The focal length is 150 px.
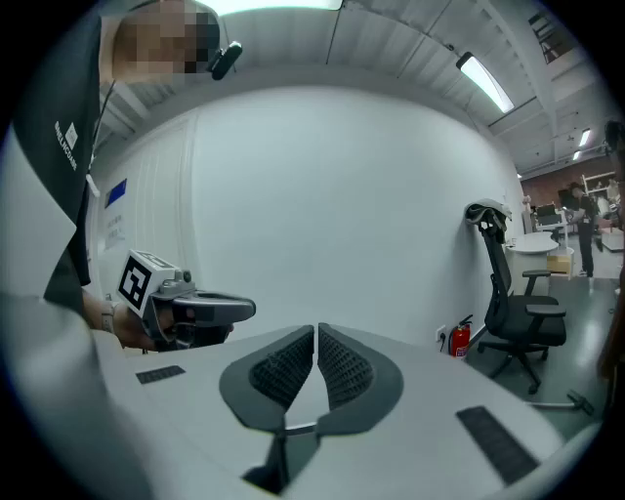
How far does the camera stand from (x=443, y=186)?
81.8cm

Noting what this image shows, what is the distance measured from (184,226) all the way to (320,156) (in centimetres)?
78.5

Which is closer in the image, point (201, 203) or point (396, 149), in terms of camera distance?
point (201, 203)

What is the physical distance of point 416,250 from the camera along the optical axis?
0.754 m

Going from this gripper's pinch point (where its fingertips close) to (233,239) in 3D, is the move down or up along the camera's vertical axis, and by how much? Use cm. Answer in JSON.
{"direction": "up", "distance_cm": 10.2}

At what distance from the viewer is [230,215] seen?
0.625m

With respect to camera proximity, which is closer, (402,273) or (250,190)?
(250,190)

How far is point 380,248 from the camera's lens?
0.721 meters

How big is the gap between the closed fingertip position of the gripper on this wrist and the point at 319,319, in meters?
0.621

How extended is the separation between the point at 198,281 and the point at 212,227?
0.273 m

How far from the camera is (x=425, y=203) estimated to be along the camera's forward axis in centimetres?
78.1

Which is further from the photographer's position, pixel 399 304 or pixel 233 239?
pixel 399 304

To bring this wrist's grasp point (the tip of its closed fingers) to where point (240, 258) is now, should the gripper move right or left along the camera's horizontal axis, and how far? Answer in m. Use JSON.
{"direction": "left", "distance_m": 0.329}

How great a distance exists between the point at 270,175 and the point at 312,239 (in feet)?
1.218

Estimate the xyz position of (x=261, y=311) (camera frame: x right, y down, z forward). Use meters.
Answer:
(-0.247, 0.280, 0.631)

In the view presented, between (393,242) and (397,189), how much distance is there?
0.317m

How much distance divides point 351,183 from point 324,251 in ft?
1.254

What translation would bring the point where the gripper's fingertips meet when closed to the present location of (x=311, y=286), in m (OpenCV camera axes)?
(-0.011, 0.113, 0.559)

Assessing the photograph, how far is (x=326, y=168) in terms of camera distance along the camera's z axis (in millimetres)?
698

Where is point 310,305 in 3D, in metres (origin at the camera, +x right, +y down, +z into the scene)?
(-0.023, 0.255, 0.662)

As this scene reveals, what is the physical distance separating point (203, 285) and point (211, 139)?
78.9 centimetres

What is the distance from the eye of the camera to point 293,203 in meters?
0.666

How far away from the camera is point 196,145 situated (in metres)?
0.594

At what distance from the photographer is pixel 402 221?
749 mm

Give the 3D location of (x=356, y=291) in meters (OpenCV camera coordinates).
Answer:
(0.206, 0.201, 0.694)
